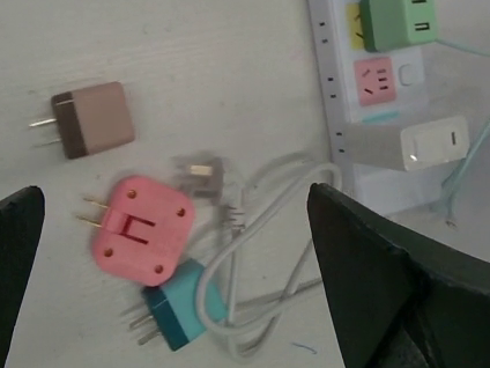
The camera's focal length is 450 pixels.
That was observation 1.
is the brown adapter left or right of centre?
left
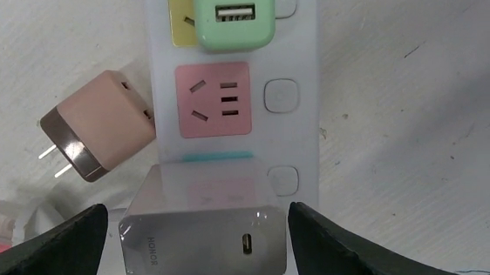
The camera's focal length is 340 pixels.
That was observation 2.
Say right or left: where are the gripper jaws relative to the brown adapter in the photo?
right
